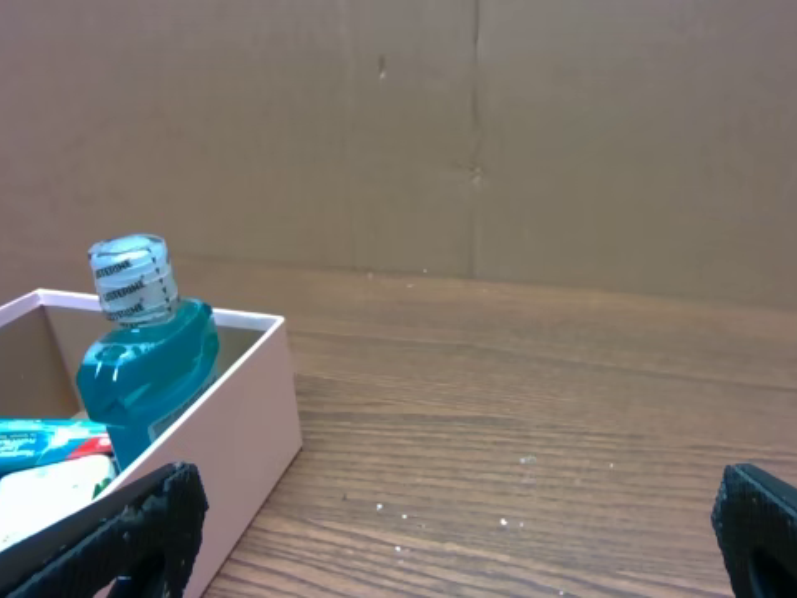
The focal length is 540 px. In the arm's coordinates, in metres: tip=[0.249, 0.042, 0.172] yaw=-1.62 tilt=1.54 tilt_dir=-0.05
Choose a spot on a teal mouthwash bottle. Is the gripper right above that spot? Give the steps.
Teal mouthwash bottle: pixel (148, 366)
Where the gripper would land: below the image
Error right in the image ≈ -0.138 m
Error up in the image ≈ 0.132 m
Image right, in the arm's axes = (cos(yaw), sin(yaw)) = (cos(-1.62), sin(-1.62)) = (-0.049, -0.999)
Image up, in the arm's axes = (-sin(yaw), cos(yaw)) = (0.999, -0.049)
Move = error right × image right + error up × image up = -0.138 × (-0.049, -0.999) + 0.132 × (0.999, -0.049) = (0.139, 0.131) m
New position = tip + move = (0.249, 0.042) + (0.139, 0.131) = (0.388, 0.173) m
Distance to move = √(0.139² + 0.131²) = 0.191 m
Lined up (within 0.02 m)? 0.191 ≥ 0.02, so no
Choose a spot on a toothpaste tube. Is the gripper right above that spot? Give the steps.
Toothpaste tube: pixel (4, 446)
Where the gripper would land: below the image
Error right in the image ≈ -0.257 m
Error up in the image ≈ 0.165 m
Image right, in the arm's axes = (cos(yaw), sin(yaw)) = (cos(-1.62), sin(-1.62)) = (-0.049, -0.999)
Image up, in the arm's axes = (-sin(yaw), cos(yaw)) = (0.999, -0.049)
Move = error right × image right + error up × image up = -0.257 × (-0.049, -0.999) + 0.165 × (0.999, -0.049) = (0.177, 0.249) m
New position = tip + move = (0.249, 0.042) + (0.177, 0.249) = (0.426, 0.291) m
Distance to move = √(0.177² + 0.249²) = 0.305 m
Lined up (within 0.02 m)? 0.305 ≥ 0.02, so no
